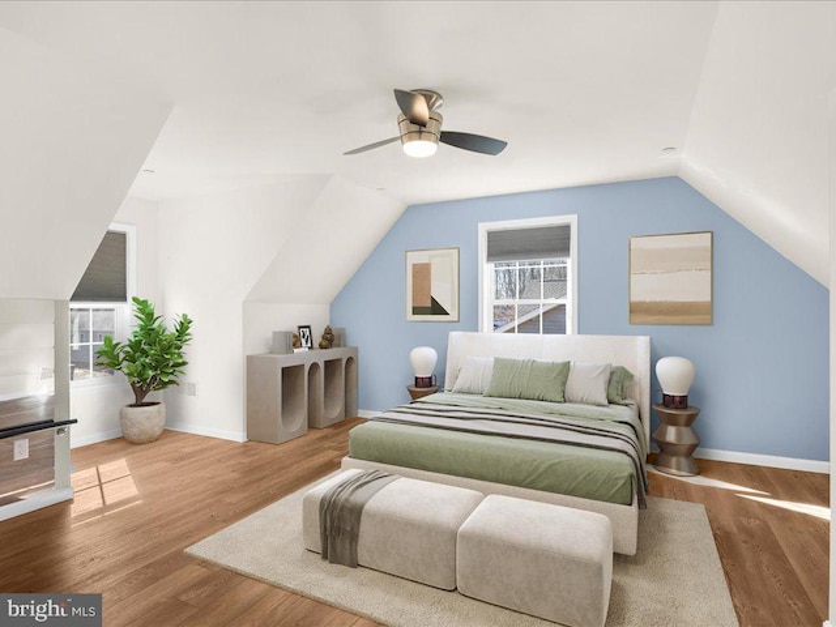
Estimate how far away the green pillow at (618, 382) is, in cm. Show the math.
Edges: (622, 366), (615, 404)
Actual size ≈ 34.2 cm
Apparent size = sqrt((622 - 615)^2 + (404 - 366)^2) = 39 px
Focal length ≈ 470 px
Depth = focal length * actual size / apparent size = 470 * 34.2 / 39 = 412.2 cm
